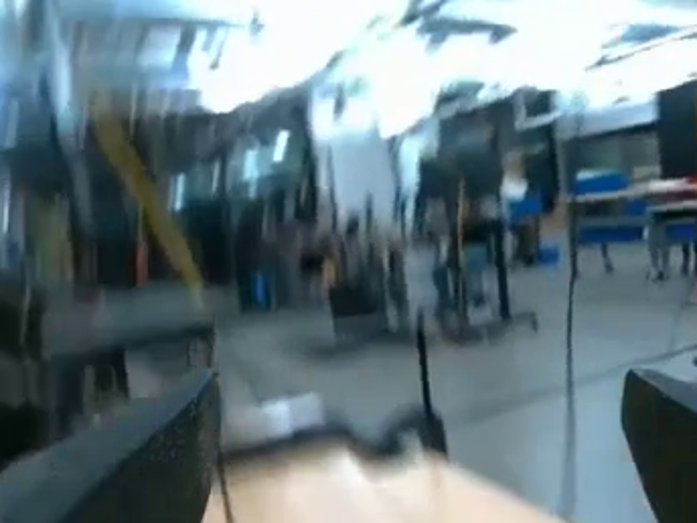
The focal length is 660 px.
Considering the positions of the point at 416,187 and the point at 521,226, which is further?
the point at 521,226

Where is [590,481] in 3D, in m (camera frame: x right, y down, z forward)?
(0.904, 0.819, 2.388)

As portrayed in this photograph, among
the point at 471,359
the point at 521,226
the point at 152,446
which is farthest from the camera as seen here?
the point at 521,226

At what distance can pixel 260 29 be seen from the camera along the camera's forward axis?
427.0 centimetres

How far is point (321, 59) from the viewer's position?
4536 millimetres

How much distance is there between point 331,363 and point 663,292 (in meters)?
2.772

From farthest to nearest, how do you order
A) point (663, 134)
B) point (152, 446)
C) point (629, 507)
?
point (663, 134) > point (629, 507) > point (152, 446)

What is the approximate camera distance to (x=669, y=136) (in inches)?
109.08

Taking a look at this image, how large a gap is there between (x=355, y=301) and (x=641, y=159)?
242.5 centimetres

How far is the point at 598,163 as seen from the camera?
4939 mm

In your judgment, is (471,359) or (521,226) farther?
(521,226)

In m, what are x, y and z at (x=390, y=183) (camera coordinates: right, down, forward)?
(0.305, -0.560, 4.759)

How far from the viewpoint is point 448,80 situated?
4705 millimetres

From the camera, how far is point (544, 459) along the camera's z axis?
104.25 inches

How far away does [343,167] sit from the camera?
470.6 centimetres

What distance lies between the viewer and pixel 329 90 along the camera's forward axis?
4.602m

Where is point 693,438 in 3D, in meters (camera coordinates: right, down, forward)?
(0.046, 0.024, 0.085)

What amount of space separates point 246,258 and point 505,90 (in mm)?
2246

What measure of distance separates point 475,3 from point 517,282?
2.266m

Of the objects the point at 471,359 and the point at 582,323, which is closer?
the point at 471,359

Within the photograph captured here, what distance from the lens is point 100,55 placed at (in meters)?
4.011

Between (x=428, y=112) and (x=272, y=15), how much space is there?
1270 millimetres
